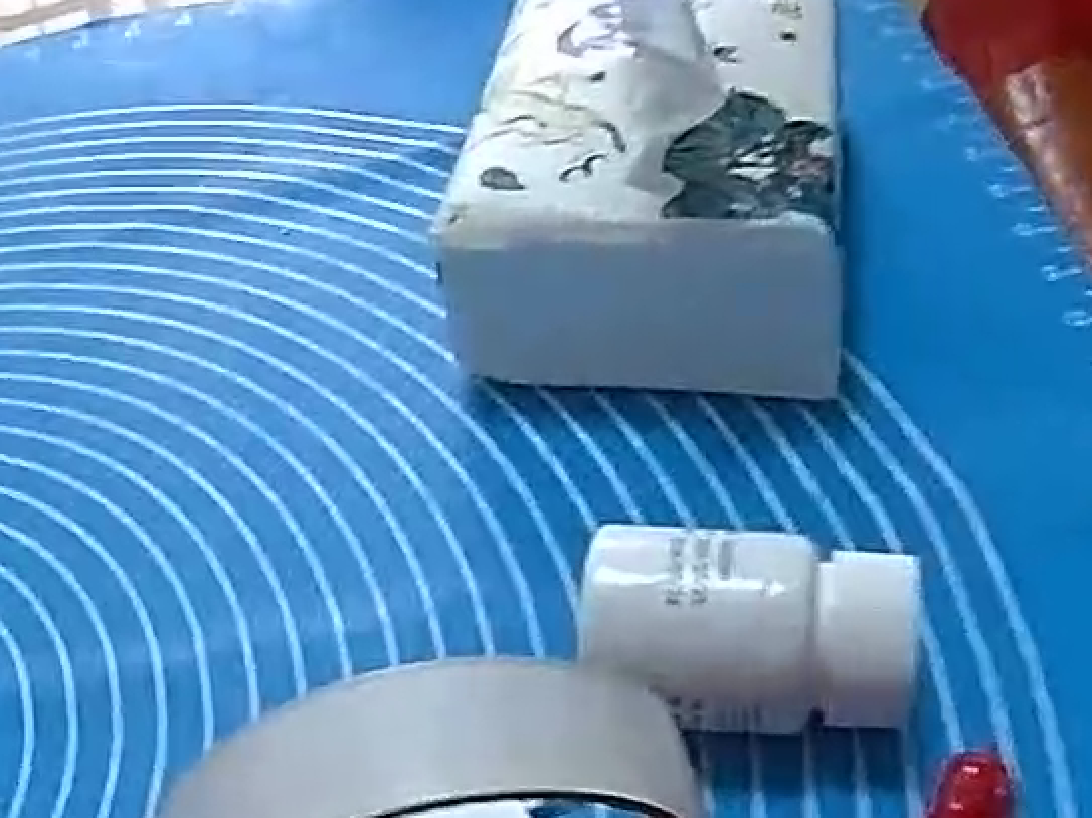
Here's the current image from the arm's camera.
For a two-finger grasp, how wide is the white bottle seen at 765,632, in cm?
3.6 cm, roughly.
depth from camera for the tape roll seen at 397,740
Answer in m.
It's about 0.192 m away.
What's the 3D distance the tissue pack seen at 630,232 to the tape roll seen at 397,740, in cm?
~16.5 cm
